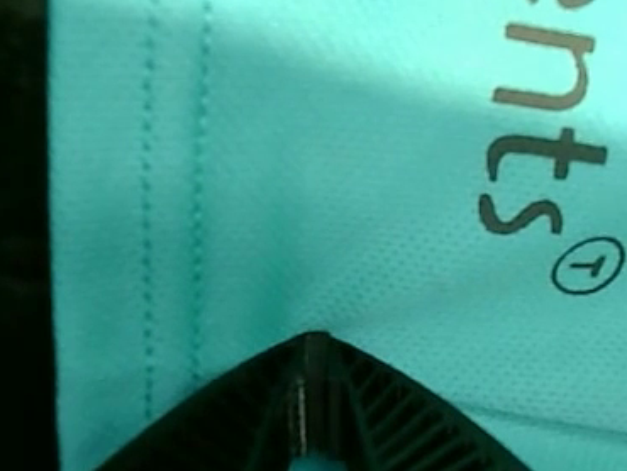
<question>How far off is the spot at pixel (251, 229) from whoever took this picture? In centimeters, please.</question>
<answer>About 12.4 centimeters.</answer>
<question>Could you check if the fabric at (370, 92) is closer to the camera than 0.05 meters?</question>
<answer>no</answer>
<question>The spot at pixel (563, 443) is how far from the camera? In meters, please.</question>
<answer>Estimated at 0.146 meters.</answer>
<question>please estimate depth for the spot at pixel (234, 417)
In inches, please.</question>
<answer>The camera is 4.3 inches from the spot at pixel (234, 417).</answer>
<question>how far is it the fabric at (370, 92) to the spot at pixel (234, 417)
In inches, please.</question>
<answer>It comes to 2.1 inches.</answer>
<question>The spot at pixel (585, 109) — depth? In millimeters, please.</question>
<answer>125 millimeters or so.</answer>
